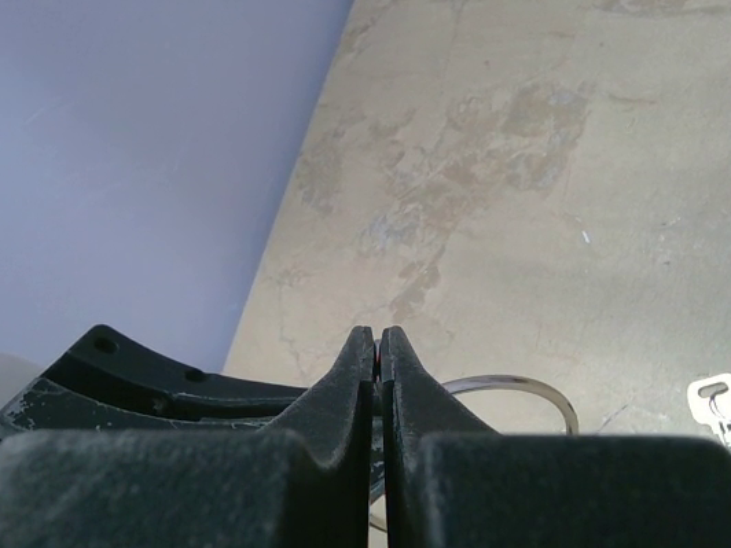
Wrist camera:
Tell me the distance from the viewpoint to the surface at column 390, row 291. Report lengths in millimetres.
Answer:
Approximately 457 millimetres.
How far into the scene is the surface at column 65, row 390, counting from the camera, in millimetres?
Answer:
Looks like 165 millimetres.
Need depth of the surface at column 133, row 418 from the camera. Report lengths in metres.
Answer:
Somewhere near 0.166 metres.
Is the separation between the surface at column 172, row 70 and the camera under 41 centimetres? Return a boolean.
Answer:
False
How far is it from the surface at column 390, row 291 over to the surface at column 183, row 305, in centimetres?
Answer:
I get 31.4 centimetres.
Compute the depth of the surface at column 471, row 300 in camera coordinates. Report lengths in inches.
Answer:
Maybe 15.1 inches.
